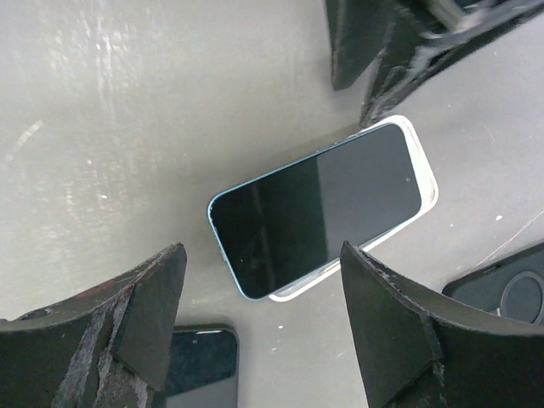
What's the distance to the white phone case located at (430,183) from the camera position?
26.0 centimeters from the camera.
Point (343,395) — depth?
Close to 24.8 centimeters.
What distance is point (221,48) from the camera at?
I'd estimate 21.0 centimeters.
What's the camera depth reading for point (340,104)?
Somewhere near 23.6 centimeters.
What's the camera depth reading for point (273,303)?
I'd say 22.8 centimeters.
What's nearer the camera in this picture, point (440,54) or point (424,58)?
Point (424,58) is closer.
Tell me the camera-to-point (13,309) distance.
About 18.3 centimeters from the camera.
